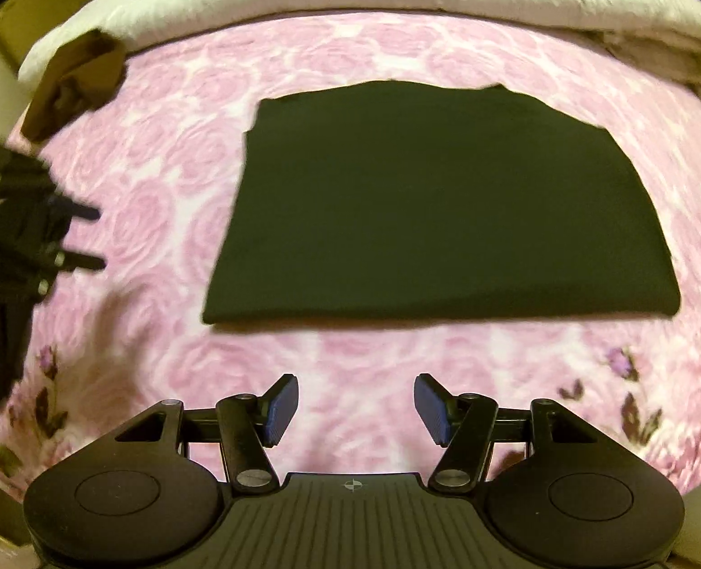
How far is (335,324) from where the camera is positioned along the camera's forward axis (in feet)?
0.898

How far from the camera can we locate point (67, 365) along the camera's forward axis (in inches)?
10.38

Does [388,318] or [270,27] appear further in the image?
[270,27]

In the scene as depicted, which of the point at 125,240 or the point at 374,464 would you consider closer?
the point at 374,464

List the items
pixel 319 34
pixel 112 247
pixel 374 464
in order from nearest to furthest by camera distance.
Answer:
pixel 374 464, pixel 112 247, pixel 319 34

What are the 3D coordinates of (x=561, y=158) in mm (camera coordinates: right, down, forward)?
(248, -151, 321)

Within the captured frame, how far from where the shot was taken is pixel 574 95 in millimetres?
379

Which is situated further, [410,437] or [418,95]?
[418,95]

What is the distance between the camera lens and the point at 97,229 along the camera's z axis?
1.067 feet

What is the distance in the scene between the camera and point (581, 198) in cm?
30.0

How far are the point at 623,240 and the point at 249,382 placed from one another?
0.409m

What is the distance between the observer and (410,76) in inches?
15.12

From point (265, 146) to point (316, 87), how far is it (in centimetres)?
12.2

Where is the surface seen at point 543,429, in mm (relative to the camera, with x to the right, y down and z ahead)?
(48, 36, 68)

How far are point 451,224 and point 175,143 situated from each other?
34.5 cm

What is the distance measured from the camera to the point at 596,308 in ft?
0.857

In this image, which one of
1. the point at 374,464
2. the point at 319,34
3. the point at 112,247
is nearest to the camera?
the point at 374,464

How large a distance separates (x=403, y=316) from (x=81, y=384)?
33.3 centimetres

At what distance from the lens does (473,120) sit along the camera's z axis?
343mm

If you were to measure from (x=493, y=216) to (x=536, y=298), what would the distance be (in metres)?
0.087

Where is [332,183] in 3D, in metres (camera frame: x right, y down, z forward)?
(-0.017, -0.097, 0.313)

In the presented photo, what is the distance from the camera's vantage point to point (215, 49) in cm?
44.2

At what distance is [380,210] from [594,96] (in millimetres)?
458
